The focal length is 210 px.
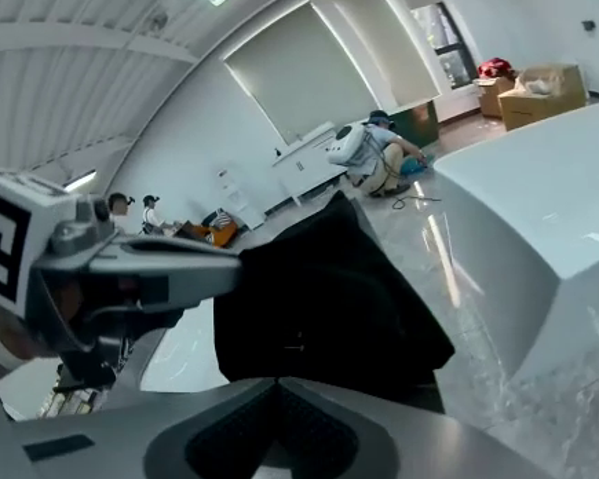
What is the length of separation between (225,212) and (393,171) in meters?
3.118

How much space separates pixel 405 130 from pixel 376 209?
1.499 metres

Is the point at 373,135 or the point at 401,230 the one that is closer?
the point at 401,230

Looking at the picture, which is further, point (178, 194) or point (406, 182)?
point (178, 194)

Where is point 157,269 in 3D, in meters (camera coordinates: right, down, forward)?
(-0.090, 0.016, 0.113)

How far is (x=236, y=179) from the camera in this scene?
142.38 inches

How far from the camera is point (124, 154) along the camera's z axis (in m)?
3.237

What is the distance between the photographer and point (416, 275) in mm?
1151

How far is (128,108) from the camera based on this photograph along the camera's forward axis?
7.963 feet

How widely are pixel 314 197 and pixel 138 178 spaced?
3.611 metres

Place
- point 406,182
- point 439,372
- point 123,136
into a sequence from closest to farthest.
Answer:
1. point 439,372
2. point 406,182
3. point 123,136

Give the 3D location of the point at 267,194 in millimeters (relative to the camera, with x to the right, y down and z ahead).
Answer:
(-570, -830, 3782)

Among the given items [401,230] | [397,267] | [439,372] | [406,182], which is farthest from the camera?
[406,182]

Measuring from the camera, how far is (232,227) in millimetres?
3949

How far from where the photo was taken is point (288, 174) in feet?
10.064

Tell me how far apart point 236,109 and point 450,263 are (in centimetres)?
354.4

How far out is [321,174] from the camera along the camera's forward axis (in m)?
3.044

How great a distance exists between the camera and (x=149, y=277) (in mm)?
110

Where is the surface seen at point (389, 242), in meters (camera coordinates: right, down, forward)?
(0.674, 0.013, 1.518)

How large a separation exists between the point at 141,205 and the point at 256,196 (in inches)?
105.50

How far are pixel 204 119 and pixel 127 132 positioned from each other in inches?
60.13

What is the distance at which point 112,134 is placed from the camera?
259.9cm

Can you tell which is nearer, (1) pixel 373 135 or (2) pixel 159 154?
(1) pixel 373 135
